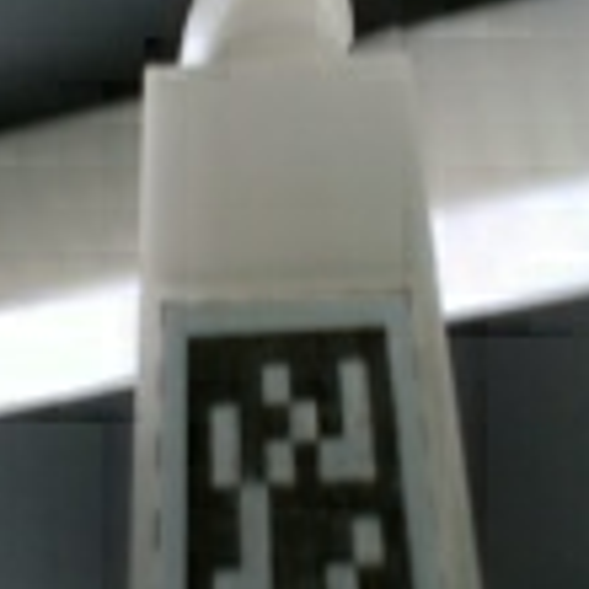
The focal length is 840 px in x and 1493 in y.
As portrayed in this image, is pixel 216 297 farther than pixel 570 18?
No

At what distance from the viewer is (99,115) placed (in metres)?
0.195

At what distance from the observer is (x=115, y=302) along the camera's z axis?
18.0cm

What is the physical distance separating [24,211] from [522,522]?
17.8cm

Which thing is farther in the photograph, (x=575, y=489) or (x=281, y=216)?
(x=575, y=489)

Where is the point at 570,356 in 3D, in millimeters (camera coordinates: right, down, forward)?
(79, 10, 249)

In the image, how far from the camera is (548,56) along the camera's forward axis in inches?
7.11

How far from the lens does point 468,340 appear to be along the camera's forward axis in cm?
24.4

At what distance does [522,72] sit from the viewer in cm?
18.0

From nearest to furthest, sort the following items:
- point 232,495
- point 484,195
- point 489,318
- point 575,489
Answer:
point 232,495, point 484,195, point 489,318, point 575,489

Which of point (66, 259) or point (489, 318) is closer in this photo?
point (66, 259)

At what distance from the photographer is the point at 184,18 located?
0.613 ft

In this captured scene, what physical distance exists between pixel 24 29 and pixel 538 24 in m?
0.112

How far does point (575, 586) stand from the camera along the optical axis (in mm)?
310

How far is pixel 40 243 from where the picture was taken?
184 mm

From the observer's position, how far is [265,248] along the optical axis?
3.28 inches

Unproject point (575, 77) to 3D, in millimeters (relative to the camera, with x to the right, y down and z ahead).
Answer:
(57, -25, 178)

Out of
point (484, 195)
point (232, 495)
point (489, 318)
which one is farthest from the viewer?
point (489, 318)

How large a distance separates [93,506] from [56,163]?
0.335 ft

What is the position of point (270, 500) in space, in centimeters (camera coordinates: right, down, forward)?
(-0.2, 1.0, 7.5)

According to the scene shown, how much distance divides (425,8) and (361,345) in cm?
11.7

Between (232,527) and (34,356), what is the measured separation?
0.411 ft
